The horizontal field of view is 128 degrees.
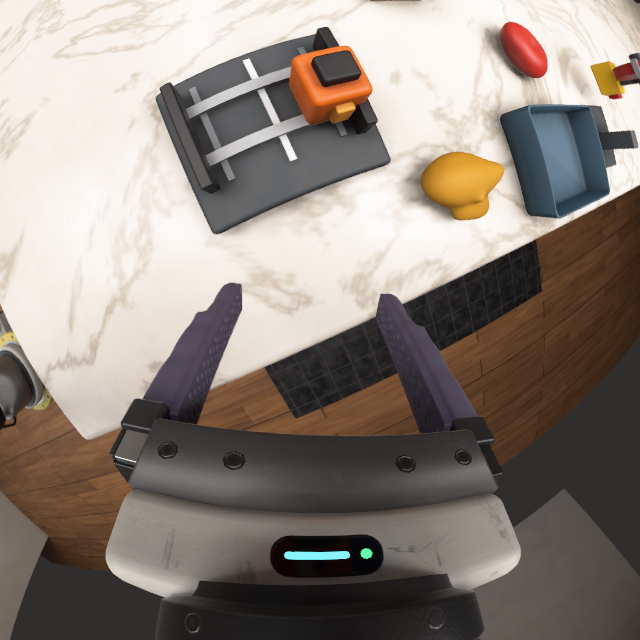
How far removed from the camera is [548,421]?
203.8 centimetres

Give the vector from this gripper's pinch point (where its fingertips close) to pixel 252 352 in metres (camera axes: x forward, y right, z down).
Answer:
(0.130, -0.066, 0.046)

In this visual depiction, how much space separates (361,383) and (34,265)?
143.1 centimetres

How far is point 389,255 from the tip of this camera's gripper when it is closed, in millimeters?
152

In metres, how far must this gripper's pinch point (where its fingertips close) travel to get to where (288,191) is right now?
0.121

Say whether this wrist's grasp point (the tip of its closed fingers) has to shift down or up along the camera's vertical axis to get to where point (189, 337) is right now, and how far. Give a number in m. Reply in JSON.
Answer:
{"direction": "down", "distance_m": 0.018}

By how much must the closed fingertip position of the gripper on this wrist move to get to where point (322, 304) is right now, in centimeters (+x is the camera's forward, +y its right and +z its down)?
(12.4, 0.8, -0.4)

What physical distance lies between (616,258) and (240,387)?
3280 mm

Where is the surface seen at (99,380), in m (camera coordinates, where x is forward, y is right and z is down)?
(0.279, -0.275, 0.076)

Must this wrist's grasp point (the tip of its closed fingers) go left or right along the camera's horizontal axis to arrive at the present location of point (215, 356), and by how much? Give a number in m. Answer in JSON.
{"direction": "left", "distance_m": 0.038}

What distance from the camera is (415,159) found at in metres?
0.255

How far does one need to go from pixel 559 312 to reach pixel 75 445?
3.639 metres

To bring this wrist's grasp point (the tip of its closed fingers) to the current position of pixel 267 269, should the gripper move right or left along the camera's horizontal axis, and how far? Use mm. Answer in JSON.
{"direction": "left", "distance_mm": 45}

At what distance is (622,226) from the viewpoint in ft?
4.903

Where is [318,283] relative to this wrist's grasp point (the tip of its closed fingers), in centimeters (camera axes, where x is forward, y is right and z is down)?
(11.7, 0.4, -2.5)

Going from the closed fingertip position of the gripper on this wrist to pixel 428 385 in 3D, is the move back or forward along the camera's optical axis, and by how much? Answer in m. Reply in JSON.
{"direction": "back", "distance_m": 0.072}

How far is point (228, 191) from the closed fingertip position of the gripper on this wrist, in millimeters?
136

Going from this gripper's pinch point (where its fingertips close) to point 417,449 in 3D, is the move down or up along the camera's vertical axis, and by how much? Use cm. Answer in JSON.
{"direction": "down", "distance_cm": 4.1}

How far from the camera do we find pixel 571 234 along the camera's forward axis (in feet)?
4.655

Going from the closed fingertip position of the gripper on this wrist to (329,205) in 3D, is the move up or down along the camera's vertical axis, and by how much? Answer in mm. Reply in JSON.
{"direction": "up", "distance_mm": 99}
